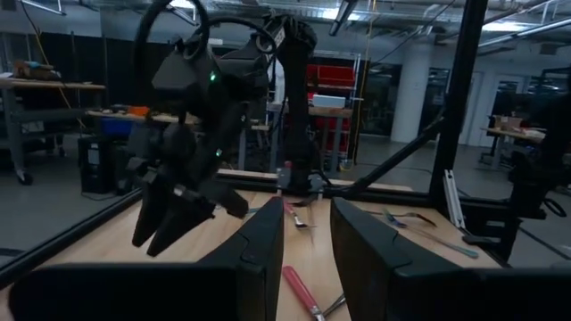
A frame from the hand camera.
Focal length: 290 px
Please report the distance between the lens and the spot at (226, 107). In centimetres, please. No need to be exact. Use a full sentence. Answer: In camera coordinates, the spot at (226, 107) has a depth of 34 centimetres.
So how far away from us is the spot at (515, 100) in this picture in centimetres? No need to be exact. Use a full sentence. Answer: The spot at (515, 100) appears at a camera distance of 493 centimetres.
Determine the distance from the spot at (426, 100) to the spot at (515, 100). In centimetres, please. No need to be exact. Use a full sentence. Answer: The spot at (515, 100) lies at a distance from the spot at (426, 100) of about 144 centimetres.
How far off is the spot at (548, 72) from whoever took this picture in centimetres? No need to be exact. Use a full sentence. Answer: The spot at (548, 72) appears at a camera distance of 477 centimetres.
From the camera's point of view, is the spot at (548, 236) or the spot at (190, 160) farther away? Use a full sentence. Answer: Comparing the spot at (548, 236) and the spot at (190, 160), the more distant object is the spot at (548, 236).
From the camera, how far is the spot at (490, 115) in centimetres? No need to be exact. Use a full sentence. Answer: Looking through the camera, the spot at (490, 115) is about 515 centimetres away.
Quick check: how far is the spot at (226, 107) from the spot at (548, 236) in centimetres? No need to be exact. Use a full sentence. Answer: The 3D distance between the spot at (226, 107) and the spot at (548, 236) comes to 354 centimetres.
